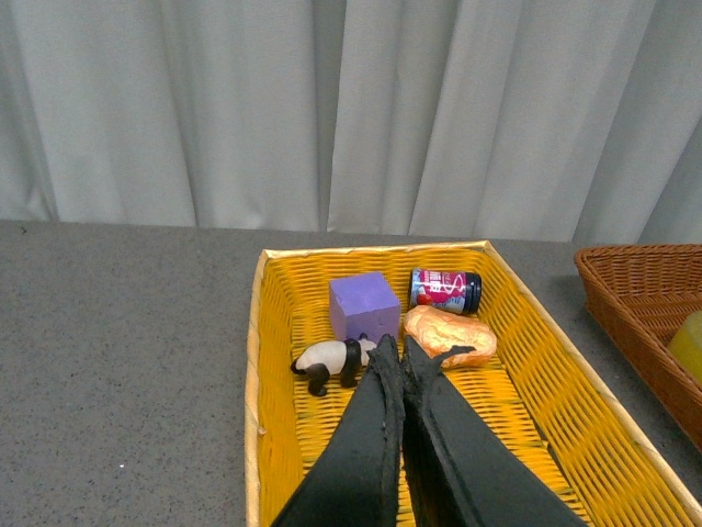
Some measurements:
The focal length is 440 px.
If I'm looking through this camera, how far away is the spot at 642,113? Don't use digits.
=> sixty centimetres
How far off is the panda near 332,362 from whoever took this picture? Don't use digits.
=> forty centimetres
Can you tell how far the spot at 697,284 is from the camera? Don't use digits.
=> fifty-seven centimetres
